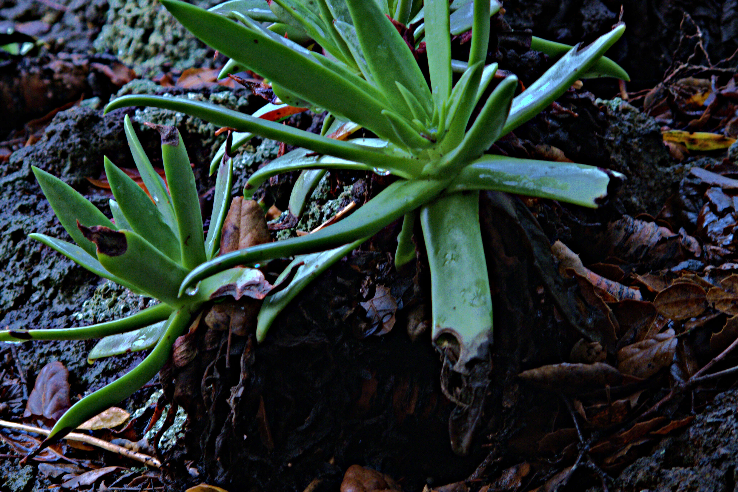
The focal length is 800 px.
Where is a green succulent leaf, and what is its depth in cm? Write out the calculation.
Position in the image: (274, 132)
Edge pixels: (110, 102), (419, 168)
Size in the image = √((419 − 110)² + (168 − 102)²) = 316 px
True size ≈ 14.3 cm
Distance = focal length × true size / size in the image = 800 × 14.3 / 316 = 36.2 cm
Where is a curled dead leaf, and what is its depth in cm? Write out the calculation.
Position in the image: (575, 377)
Edge pixels: (517, 376), (638, 378)
Size in the image = √((638 − 517)² + (378 − 376)²) = 121 px
True size ≈ 5.6 cm
Distance = focal length × true size / size in the image = 800 × 5.6 / 121 = 37.0 cm
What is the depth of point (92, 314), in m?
0.531
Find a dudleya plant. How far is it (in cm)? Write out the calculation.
Position in the image: (139, 262)
Edge pixels: (58, 438), (178, 131)
Size in the image = √((178 − 58)² + (438 − 131)²) = 330 px
True size ≈ 16.6 cm
Distance = focal length × true size / size in the image = 800 × 16.6 / 330 = 40.2 cm
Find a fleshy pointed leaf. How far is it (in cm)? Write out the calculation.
Position in the image: (537, 179)
Edge pixels: (460, 172), (620, 177)
Size in the image = √((620 − 460)² + (177 − 172)²) = 160 px
True size ≈ 7.0 cm
Distance = focal length × true size / size in the image = 800 × 7.0 / 160 = 35.0 cm
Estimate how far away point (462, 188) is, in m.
0.363
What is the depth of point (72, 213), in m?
0.424
